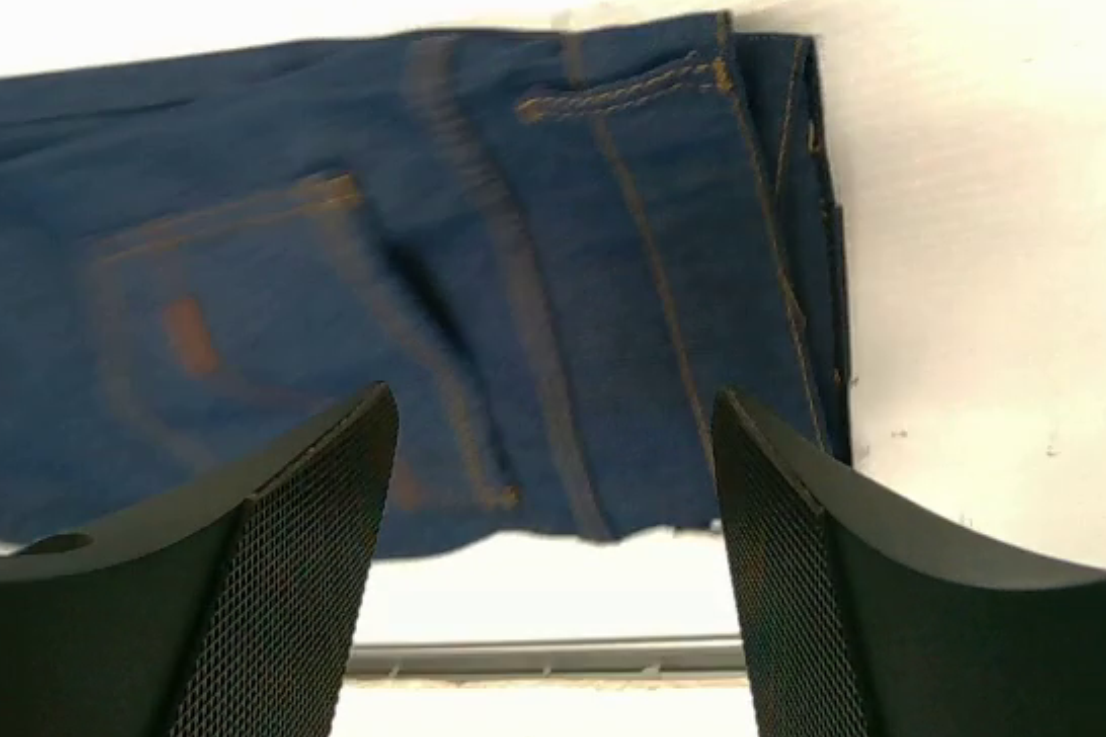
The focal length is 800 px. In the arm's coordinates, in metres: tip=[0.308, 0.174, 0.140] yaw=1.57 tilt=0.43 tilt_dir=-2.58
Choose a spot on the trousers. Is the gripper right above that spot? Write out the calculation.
Trousers: pixel (564, 237)
Going straight down, the gripper lands at: (648, 193)
Gap right in the image ≈ -0.026 m
Gap up in the image ≈ -0.019 m
Image right, in the arm's axes = (cos(yaw), sin(yaw)) = (cos(1.57), sin(1.57)) = (0.001, 1.000)
Image up, in the arm's axes = (-sin(yaw), cos(yaw)) = (-1.000, 0.001)
Move = gap right · image right + gap up · image up = -0.026 · (0.001, 1.000) + (-0.019) · (-1.000, 0.001) = (0.019, -0.026) m
New position = tip + move = (0.308, 0.174) + (0.019, -0.026) = (0.327, 0.148) m
Length of the move = √(0.019² + (-0.026)²) = 0.032 m
Lined up (within 0.02 m)? 0.032 ≥ 0.02, so no
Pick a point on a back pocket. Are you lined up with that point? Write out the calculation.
Back pocket: pixel (248, 310)
Going straight down, the gripper lands at: (648, 193)
Gap right in the image ≈ -0.138 m
Gap up in the image ≈ -0.053 m
Image right, in the arm's axes = (cos(yaw), sin(yaw)) = (cos(1.57), sin(1.57)) = (0.001, 1.000)
Image up, in the arm's axes = (-sin(yaw), cos(yaw)) = (-1.000, 0.001)
Move = gap right · image right + gap up · image up = -0.138 · (0.001, 1.000) + (-0.053) · (-1.000, 0.001) = (0.053, -0.138) m
New position = tip + move = (0.308, 0.174) + (0.053, -0.138) = (0.361, 0.036) m
Length of the move = √(0.053² + (-0.138)²) = 0.148 m
Lined up (within 0.02 m)? 0.148 ≥ 0.02, so no
